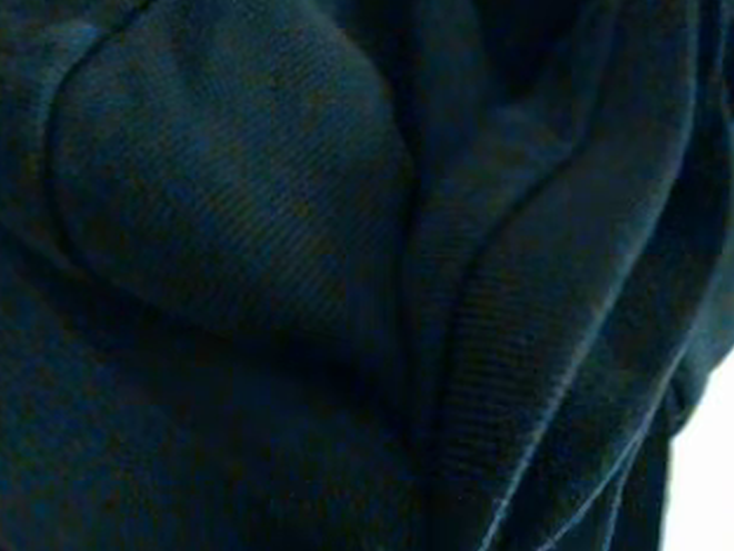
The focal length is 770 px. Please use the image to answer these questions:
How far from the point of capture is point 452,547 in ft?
0.293

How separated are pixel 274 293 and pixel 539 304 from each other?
0.049 m

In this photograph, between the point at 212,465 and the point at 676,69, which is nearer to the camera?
the point at 212,465

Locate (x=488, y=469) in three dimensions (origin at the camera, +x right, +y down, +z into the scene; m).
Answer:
(0.017, 0.027, 0.103)

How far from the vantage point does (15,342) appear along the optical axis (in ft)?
0.476

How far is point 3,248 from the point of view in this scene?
0.153 metres

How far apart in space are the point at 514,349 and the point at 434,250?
0.121ft

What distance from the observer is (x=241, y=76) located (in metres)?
0.152

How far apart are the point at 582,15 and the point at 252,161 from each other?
0.369 feet

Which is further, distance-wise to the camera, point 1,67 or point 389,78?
point 389,78

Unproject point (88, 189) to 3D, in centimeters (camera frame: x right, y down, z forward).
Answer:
(-4.9, -1.5, 13.8)

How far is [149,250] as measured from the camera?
0.466ft

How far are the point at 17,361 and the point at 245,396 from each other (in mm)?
42

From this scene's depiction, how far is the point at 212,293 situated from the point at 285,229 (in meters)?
0.018

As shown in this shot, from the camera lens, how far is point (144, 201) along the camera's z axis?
0.459 ft

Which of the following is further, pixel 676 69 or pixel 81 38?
pixel 676 69

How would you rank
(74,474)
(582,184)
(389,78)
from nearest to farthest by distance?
(74,474), (582,184), (389,78)

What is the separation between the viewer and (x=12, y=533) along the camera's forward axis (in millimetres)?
129

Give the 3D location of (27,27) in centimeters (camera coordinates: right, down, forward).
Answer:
(-6.1, -4.5, 14.4)

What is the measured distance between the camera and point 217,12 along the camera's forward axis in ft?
0.502

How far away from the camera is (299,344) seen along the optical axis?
14.6cm

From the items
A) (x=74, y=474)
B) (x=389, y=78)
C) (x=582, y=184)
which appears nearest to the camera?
(x=74, y=474)
